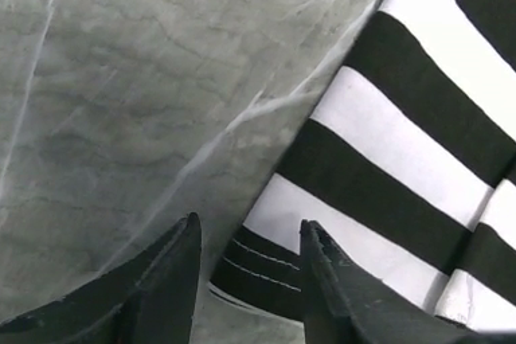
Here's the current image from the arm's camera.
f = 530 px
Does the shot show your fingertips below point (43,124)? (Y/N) Y
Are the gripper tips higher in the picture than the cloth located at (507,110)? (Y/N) N
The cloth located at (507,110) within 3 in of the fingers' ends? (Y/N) N
